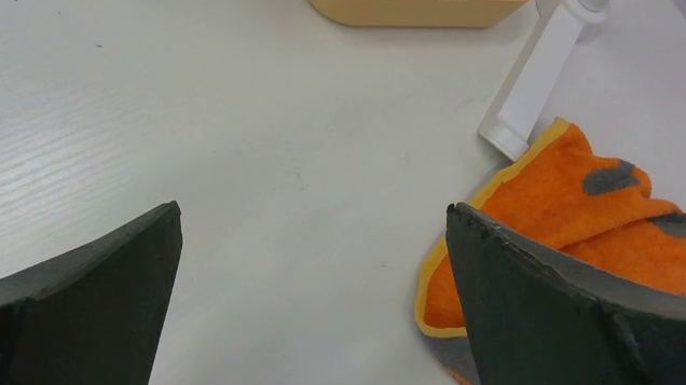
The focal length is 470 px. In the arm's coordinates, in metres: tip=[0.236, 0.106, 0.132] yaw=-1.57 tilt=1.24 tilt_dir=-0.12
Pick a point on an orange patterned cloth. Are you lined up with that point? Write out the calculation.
Orange patterned cloth: pixel (572, 197)
Where the gripper would land if lowered vertically: (239, 257)
Gap right in the picture ≈ 0.230 m
Gap up in the picture ≈ 0.048 m
Picture right, in the arm's axes = (cos(yaw), sin(yaw)) = (cos(-1.57), sin(-1.57)) = (0.001, -1.000)
Picture up, in the arm's axes = (-sin(yaw), cos(yaw)) = (1.000, 0.001)
Move = gap right · picture right + gap up · picture up = 0.230 · (0.001, -1.000) + 0.048 · (1.000, 0.001) = (0.048, -0.230) m
Goal = tip + move = (0.236, 0.106) + (0.048, -0.230) = (0.284, -0.124) m
Length of the move = √(0.048² + (-0.230)²) = 0.235 m
Lined up (within 0.02 m)? 0.235 ≥ 0.02, so no
